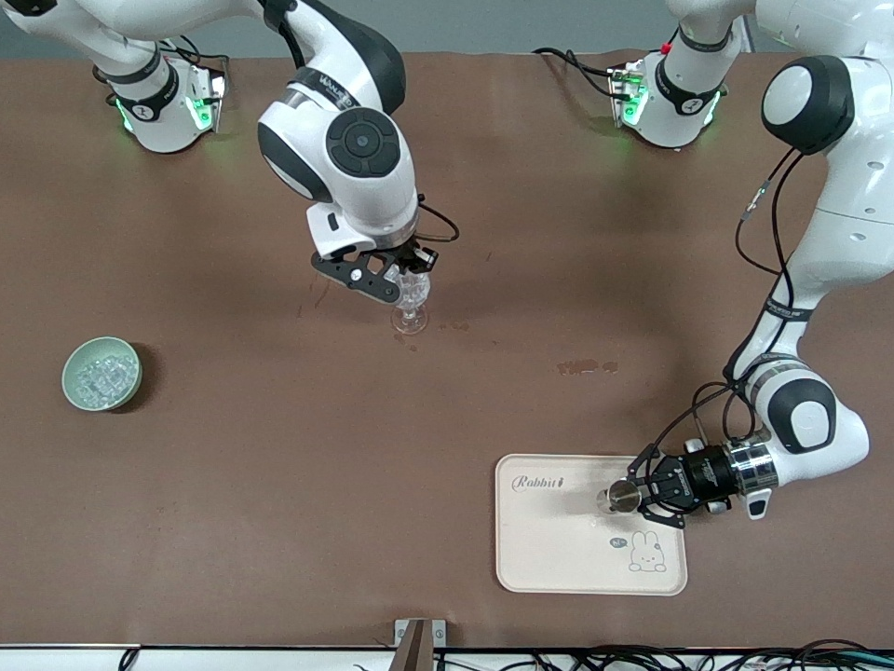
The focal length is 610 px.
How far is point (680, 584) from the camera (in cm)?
97.7
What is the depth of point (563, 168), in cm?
126.4
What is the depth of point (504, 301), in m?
1.162
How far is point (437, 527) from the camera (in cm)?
102.1
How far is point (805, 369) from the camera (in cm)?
83.1
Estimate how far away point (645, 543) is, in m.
1.001
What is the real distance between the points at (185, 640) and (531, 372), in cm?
72.0
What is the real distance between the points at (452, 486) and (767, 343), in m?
0.538
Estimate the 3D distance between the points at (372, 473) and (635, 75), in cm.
95.6
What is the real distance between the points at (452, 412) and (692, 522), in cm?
43.4
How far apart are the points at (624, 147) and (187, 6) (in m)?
0.943
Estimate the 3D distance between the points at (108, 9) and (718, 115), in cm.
116.9
